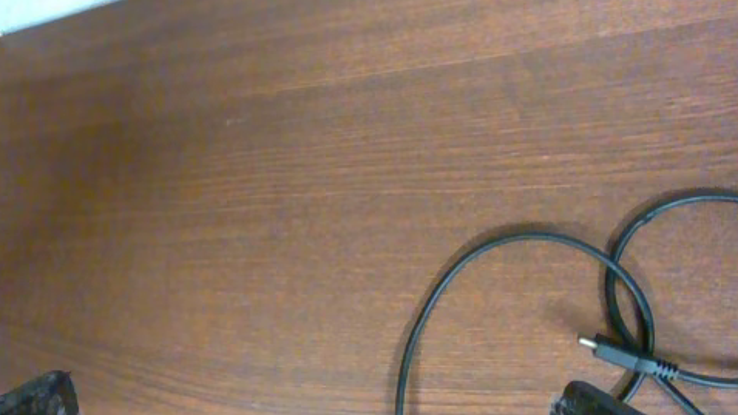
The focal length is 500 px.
1. How long would a straight line from the point at x=181, y=23 to the point at x=45, y=242 be in inches?
Best guess: 10.7 inches.
2. Give me the range from the camera to the point at x=556, y=266. [inches]
Its depth is about 13.4 inches.
3. How far is the point at x=352, y=141 from the point at x=650, y=296 in inches?
approx 9.3 inches
4. Find the distance between the point at x=720, y=59 and the camera. [inches]
It's 13.5 inches away.
5. Give an estimate of the distance between the point at x=720, y=59 and the point at x=328, y=326. [inches]
~12.5 inches
6. The point at x=45, y=242 and the point at x=328, y=326: which one is nearer to the camera?
The point at x=328, y=326.
7. How do the point at x=650, y=296 and the point at x=352, y=141 compare, which is closer to the camera?
I'd say the point at x=650, y=296.
